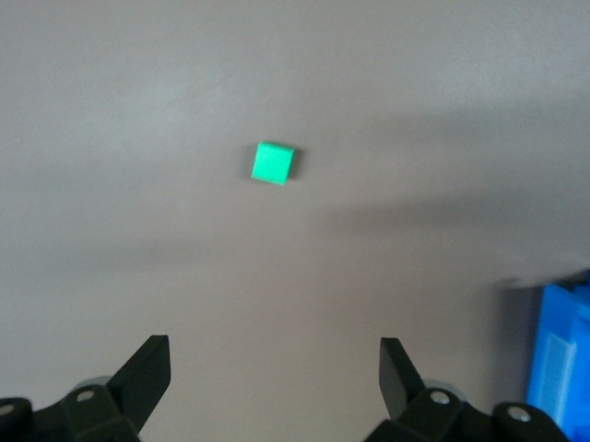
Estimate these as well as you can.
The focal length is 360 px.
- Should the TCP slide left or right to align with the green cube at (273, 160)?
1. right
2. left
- 2.
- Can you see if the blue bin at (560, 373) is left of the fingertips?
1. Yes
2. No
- 2.
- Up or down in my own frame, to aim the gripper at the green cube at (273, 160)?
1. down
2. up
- 2.
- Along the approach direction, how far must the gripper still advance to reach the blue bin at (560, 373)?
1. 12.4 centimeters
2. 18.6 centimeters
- 2.
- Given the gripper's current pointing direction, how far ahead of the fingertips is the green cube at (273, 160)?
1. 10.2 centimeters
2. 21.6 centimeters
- 2.
